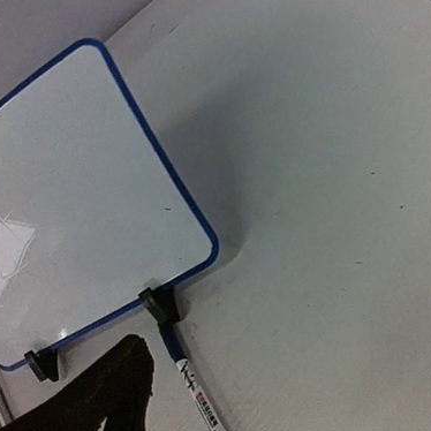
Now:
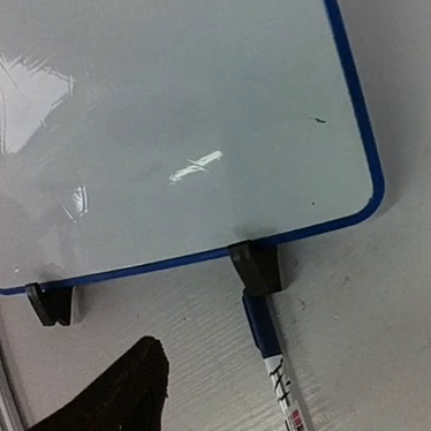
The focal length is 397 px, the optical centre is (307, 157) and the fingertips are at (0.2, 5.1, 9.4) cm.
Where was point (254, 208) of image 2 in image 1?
[147, 271]
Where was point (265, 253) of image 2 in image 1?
[162, 296]
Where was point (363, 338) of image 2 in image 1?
[234, 337]
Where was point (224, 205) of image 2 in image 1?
[130, 274]
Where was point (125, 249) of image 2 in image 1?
[81, 315]
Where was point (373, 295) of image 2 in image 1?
[235, 309]
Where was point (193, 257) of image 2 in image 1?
[122, 310]
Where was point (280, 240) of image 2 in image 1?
[169, 286]
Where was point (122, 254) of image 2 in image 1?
[80, 318]
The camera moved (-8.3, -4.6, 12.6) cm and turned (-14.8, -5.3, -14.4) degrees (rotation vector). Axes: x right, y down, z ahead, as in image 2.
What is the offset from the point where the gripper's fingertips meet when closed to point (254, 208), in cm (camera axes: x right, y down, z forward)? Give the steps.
Same point in image 1: (147, 271)
Lens distortion: too large to triangulate
Depth by eye ~ 19.2 cm
Right of the camera = (x - centre x) * depth / focal length = (254 - 307) * 19.2 / 397 = -2.6 cm
Down from the camera = (y - centre y) * depth / focal length = (208 - 157) * 19.2 / 397 = 2.5 cm
From the fingertips = (right, down, depth) - fingertips = (-2.6, 2.5, 19.2) - (0.2, 5.1, 9.4) = (-2.8, -2.6, 9.8) cm
Between the fingers? no
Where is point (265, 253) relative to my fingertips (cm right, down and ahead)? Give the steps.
Same point in image 1: (162, 296)
Lens distortion: too large to triangulate
Depth by eye ~ 20.4 cm
Right of the camera = (x - centre x) * depth / focal length = (265 - 307) * 20.4 / 397 = -2.2 cm
Down from the camera = (y - centre y) * depth / focal length = (253 - 157) * 20.4 / 397 = 4.9 cm
From the fingertips = (right, down, depth) - fingertips = (-2.2, 4.9, 20.4) - (0.2, 5.1, 9.4) = (-2.4, -0.2, 11.0) cm
Between the fingers? no
